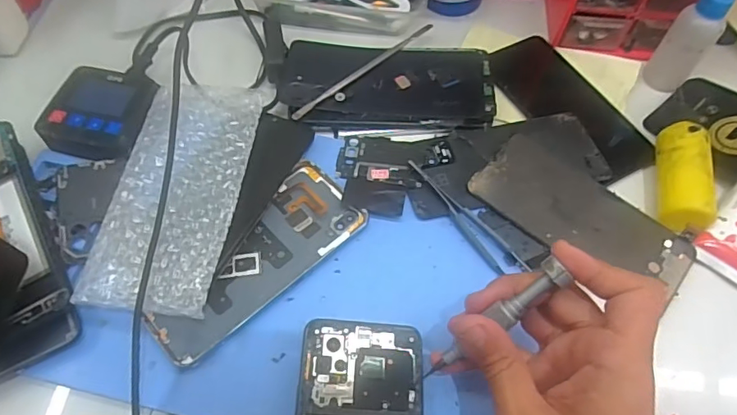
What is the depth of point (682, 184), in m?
0.366
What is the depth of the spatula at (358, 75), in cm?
43.1
